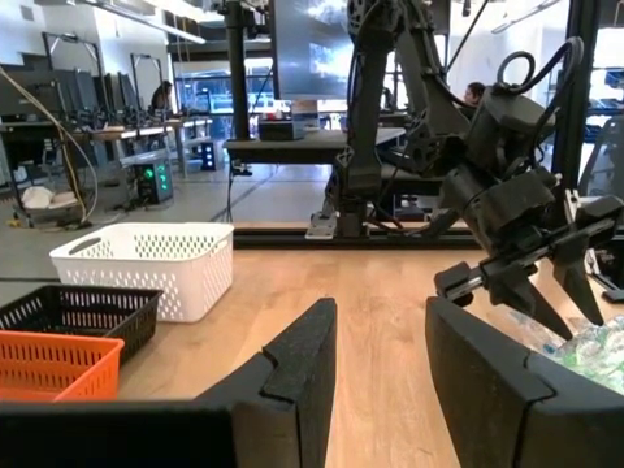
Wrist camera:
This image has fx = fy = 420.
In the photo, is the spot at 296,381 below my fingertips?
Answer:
yes
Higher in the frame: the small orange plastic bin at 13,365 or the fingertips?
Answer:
the fingertips
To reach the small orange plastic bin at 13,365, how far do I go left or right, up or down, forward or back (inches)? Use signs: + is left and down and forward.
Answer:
+12.3, +7.4, +8.8
